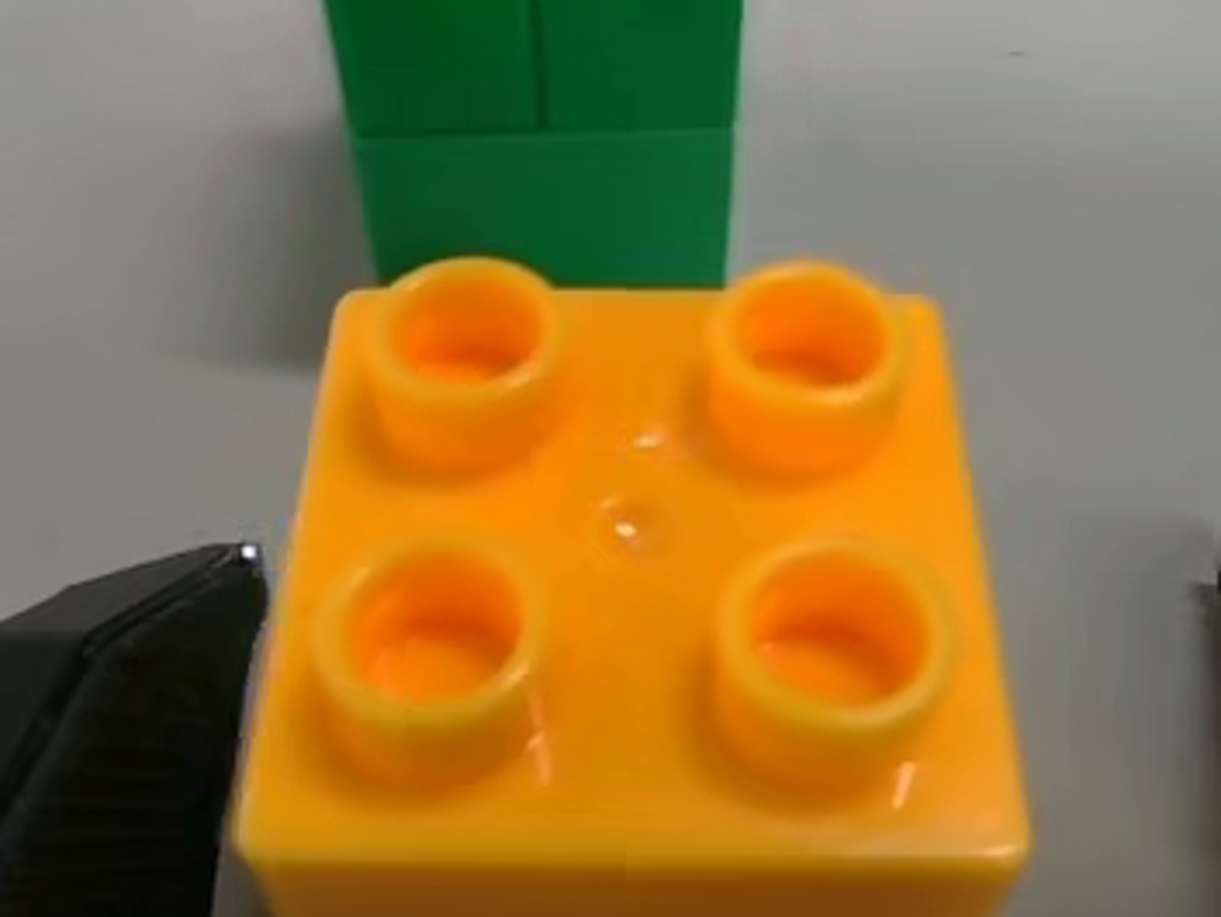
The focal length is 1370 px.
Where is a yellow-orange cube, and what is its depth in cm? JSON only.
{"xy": [638, 807], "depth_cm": 6.0}
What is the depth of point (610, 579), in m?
0.068
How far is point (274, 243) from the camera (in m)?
0.127
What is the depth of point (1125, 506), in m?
0.108
